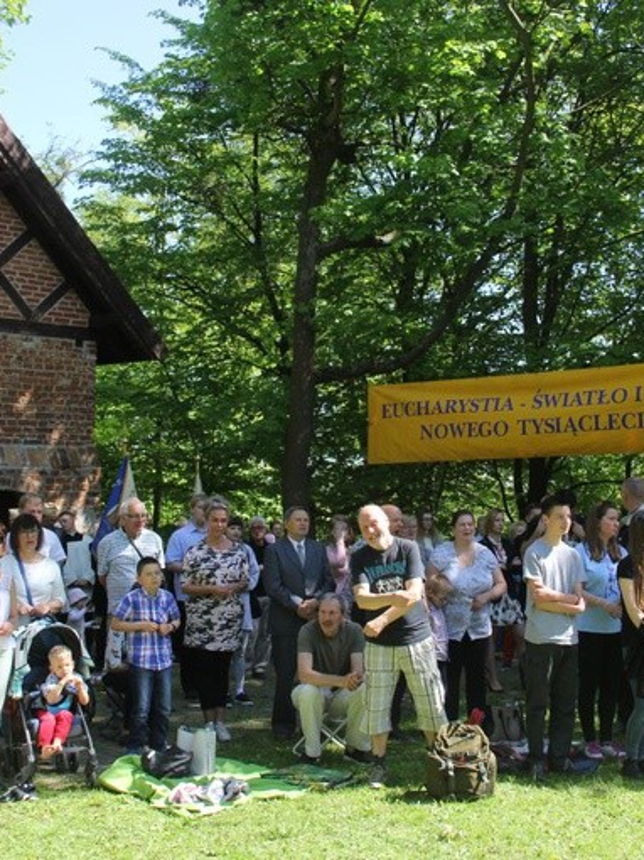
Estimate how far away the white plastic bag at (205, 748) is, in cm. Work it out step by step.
Edge pixels: (206, 726), (203, 776)
True span: about 31.9 cm
Span in pixels = sqrt((206 - 203)^2 + (776 - 726)^2) = 50 px
Focal length: about 1210 px
Distance = focal length * true span / span in pixels = 1210 * 31.9 / 50 = 772.0 cm
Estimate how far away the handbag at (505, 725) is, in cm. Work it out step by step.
Edge pixels: (508, 700), (508, 742)
True span: about 30.6 cm
Span in pixels = 742 - 700 = 42 px
Distance = focal length * true span / span in pixels = 1210 * 30.6 / 42 = 881.6 cm
